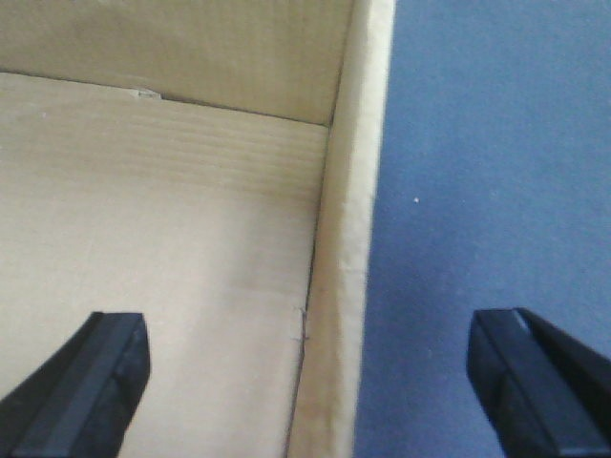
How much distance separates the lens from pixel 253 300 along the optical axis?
10.83 inches

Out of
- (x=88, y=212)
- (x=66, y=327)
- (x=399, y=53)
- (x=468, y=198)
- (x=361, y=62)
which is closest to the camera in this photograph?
(x=361, y=62)

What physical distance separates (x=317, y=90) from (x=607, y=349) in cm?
25.9

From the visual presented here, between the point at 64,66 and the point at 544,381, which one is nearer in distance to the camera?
the point at 544,381

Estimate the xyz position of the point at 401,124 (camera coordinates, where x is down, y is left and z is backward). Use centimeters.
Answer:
(-7.1, -7.7, -37.6)

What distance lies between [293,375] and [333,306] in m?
0.17

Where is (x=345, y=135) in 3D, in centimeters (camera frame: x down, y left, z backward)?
(-2.3, -1.2, -14.0)

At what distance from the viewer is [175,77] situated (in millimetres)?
308

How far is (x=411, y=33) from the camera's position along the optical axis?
40.6 centimetres

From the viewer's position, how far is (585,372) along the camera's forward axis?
80 millimetres

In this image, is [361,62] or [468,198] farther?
[468,198]

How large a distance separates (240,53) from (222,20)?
0.069 ft

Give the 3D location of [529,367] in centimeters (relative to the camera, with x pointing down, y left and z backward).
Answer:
(2.8, -4.0, -8.5)

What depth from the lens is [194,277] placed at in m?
0.28

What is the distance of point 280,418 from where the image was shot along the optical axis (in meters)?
0.26

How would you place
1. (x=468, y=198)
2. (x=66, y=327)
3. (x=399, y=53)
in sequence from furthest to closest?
(x=399, y=53) > (x=468, y=198) > (x=66, y=327)

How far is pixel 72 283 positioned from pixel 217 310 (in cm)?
8.5

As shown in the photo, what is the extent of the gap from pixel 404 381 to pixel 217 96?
0.23 metres

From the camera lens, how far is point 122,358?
0.303 ft

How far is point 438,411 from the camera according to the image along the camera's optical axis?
1.012ft

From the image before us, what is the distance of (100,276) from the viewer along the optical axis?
282 millimetres

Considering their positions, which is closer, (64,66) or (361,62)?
(361,62)

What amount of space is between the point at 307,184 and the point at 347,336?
22.1cm
